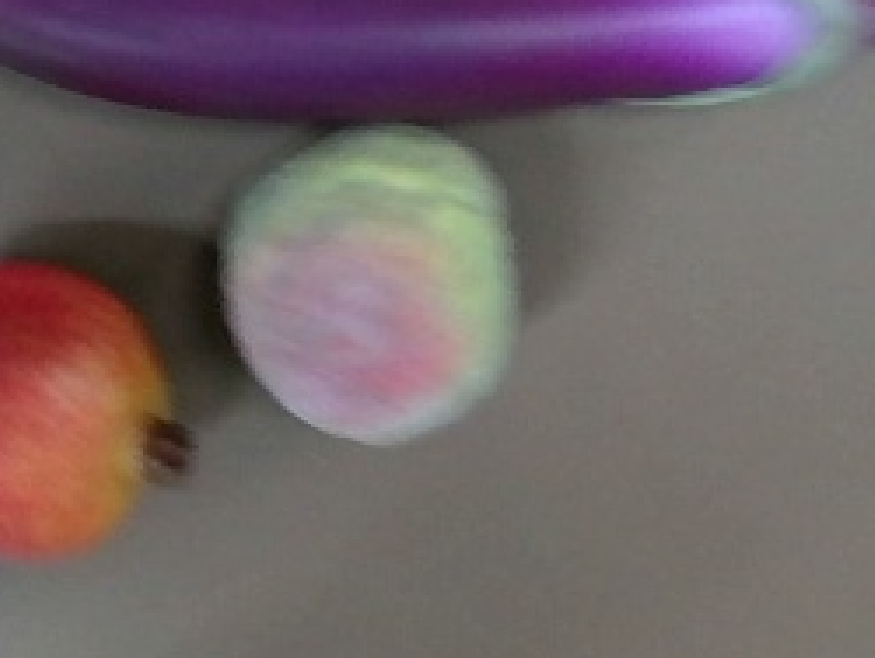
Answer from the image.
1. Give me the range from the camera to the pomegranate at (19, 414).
33.5 cm
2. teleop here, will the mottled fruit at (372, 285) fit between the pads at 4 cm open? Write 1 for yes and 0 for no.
0
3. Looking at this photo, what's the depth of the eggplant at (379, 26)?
31.3 cm
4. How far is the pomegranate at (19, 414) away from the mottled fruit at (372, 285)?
9.5 cm
